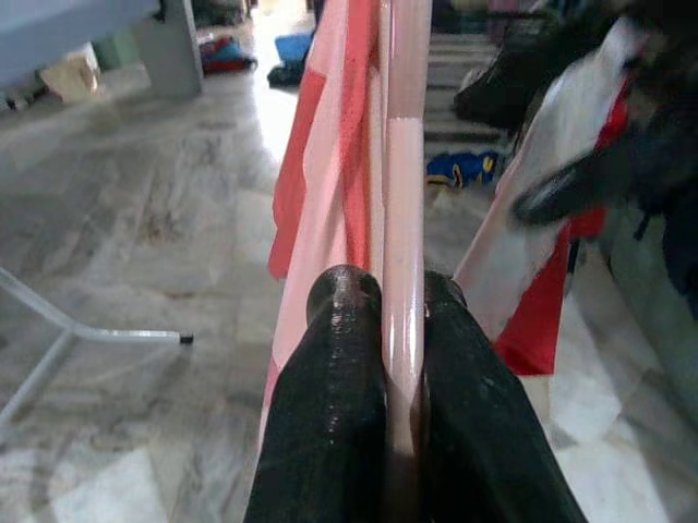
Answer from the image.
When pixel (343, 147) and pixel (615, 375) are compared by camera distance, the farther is pixel (615, 375).
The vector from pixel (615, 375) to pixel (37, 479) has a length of 115.8 cm.
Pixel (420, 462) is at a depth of 6.3 cm.
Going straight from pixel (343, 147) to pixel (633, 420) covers 99.1 cm.
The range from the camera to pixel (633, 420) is 87.7 cm.
